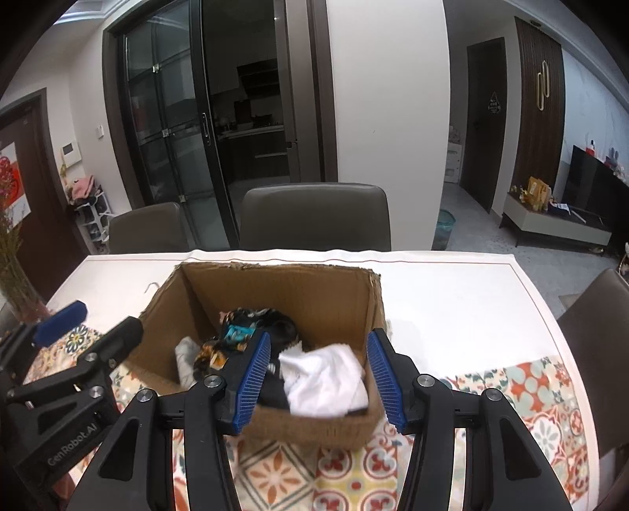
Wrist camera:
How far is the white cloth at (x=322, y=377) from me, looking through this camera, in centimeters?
21.5

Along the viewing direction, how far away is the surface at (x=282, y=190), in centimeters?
56.7

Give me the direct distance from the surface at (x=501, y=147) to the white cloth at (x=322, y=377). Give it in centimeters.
283.6

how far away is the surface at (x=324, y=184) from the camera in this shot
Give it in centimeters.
56.2

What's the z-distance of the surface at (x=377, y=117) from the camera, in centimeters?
99.1

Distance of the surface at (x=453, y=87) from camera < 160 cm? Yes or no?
no

